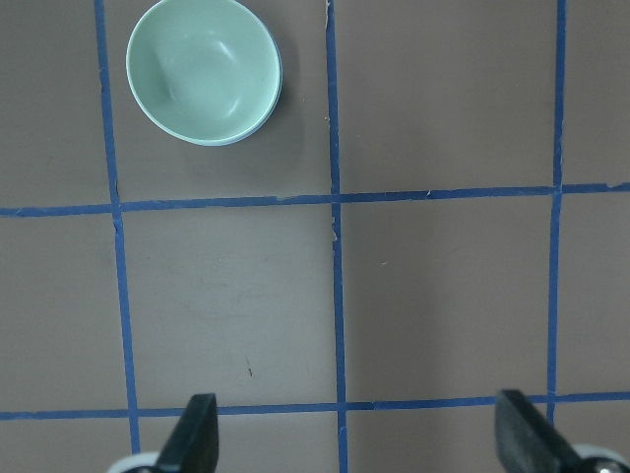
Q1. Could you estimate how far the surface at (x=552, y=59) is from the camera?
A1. roughly 47.8 cm

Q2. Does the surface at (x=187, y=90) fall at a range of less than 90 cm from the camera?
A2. yes

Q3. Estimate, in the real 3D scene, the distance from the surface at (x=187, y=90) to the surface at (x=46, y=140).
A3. roughly 16.7 cm

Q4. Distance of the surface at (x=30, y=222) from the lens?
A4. roughly 50.2 cm

